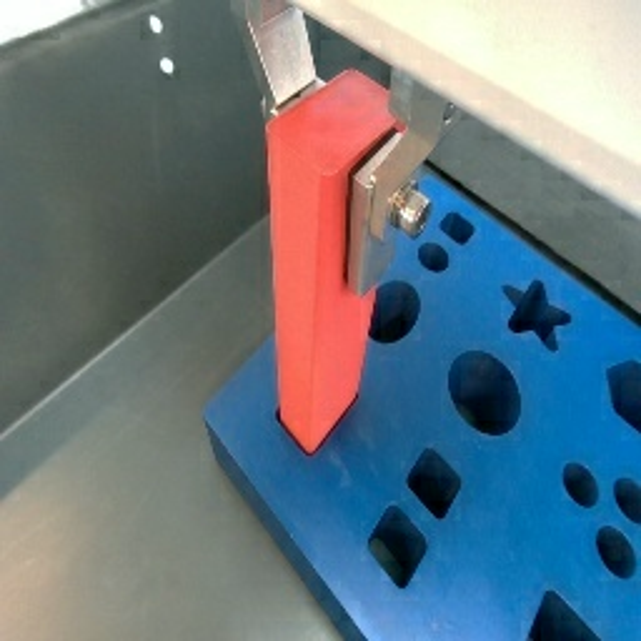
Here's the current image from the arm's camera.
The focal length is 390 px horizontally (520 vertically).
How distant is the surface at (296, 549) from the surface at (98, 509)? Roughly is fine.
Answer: 0.13 m
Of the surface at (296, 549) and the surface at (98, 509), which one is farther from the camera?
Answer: The surface at (98, 509)
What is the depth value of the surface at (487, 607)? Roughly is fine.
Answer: 0.18 m
